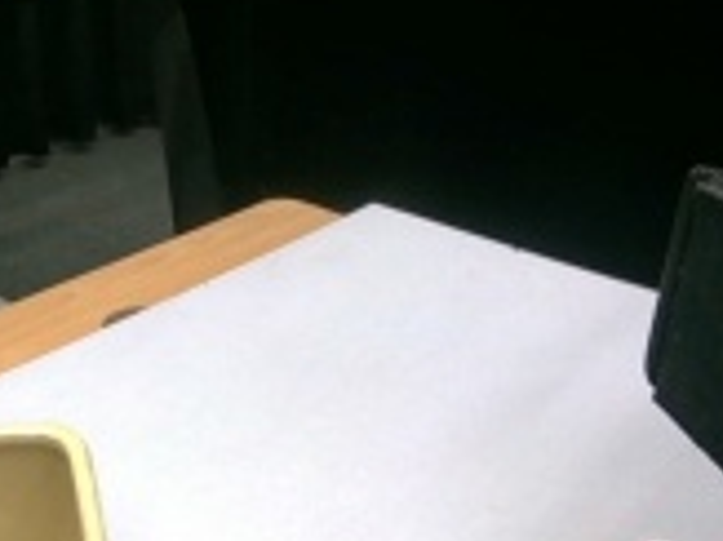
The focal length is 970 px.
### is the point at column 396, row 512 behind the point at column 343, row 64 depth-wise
No

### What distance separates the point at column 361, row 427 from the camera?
~51.6 centimeters

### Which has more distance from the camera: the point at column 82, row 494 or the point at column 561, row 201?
The point at column 561, row 201

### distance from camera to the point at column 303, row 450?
~49.6 centimeters

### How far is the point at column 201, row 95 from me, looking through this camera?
~160.9 centimeters

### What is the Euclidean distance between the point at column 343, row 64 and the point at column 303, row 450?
~118.5 centimeters

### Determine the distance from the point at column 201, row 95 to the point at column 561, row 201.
~61.1 centimeters

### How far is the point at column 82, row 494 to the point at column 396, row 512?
~20.4 centimeters

